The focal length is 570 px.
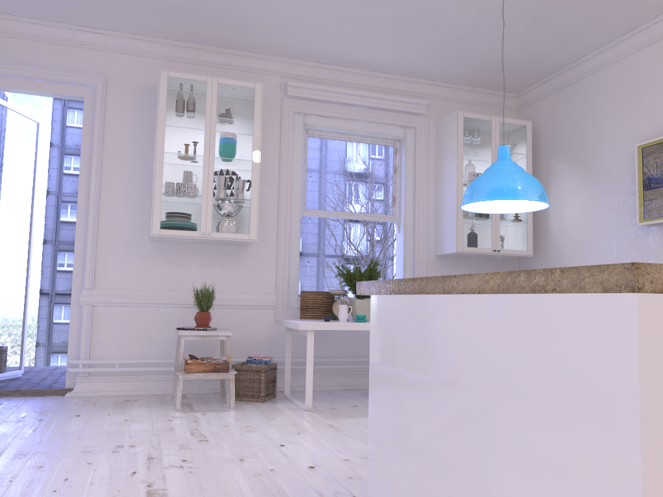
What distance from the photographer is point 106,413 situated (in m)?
3.80

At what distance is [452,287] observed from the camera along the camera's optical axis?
4.38 ft

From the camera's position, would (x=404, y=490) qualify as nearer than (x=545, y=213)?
Yes

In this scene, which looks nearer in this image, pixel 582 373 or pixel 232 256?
pixel 582 373

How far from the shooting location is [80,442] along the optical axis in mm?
3022

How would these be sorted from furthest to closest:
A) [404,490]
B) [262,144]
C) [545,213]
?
1. [545,213]
2. [262,144]
3. [404,490]

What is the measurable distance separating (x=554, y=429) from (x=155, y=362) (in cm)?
408

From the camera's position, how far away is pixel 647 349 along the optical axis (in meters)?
0.83

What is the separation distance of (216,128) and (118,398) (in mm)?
2217

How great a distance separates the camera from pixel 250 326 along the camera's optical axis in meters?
4.92

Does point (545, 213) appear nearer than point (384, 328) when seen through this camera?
No

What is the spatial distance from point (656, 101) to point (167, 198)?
12.4ft

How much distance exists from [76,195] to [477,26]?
5657 millimetres

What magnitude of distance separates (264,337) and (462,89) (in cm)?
310

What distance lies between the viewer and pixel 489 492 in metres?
1.15

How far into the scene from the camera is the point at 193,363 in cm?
399

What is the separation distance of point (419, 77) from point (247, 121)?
1866 mm

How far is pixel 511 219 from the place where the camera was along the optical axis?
5355 mm

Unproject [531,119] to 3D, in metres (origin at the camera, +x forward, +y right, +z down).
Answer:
(5.72, 2.00, -1.29)

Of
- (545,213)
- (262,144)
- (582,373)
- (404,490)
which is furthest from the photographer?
(545,213)

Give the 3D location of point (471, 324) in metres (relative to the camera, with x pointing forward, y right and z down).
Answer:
(1.25, 0.31, 0.17)

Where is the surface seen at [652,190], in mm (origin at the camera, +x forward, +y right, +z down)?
(4227, 2367, -427)

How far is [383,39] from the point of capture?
473 cm
